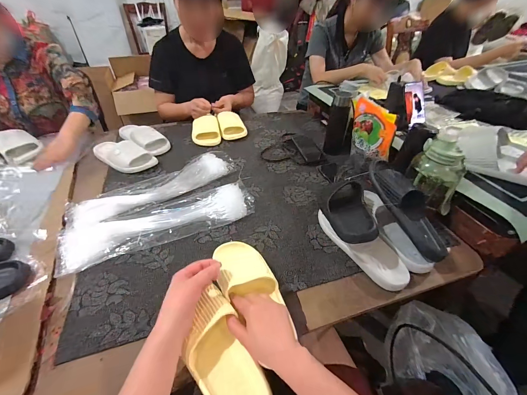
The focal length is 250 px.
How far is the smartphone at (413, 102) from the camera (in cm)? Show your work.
Edges: (413, 82), (416, 124)
True size parallel to the image plane ≈ 13.6 cm
Apparent size = √((416 - 413)² + (124 - 82)²) = 42 px
Distance from the camera = focal length × true size / apparent size = 250 × 13.6 / 42 = 81.0 cm
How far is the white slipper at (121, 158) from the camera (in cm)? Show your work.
Edges: (92, 148), (158, 162)
True size parallel to the image plane ≈ 22.5 cm
Apparent size = √((158 - 92)² + (162 - 148)²) = 67 px
Distance from the camera = focal length × true size / apparent size = 250 × 22.5 / 67 = 84.0 cm
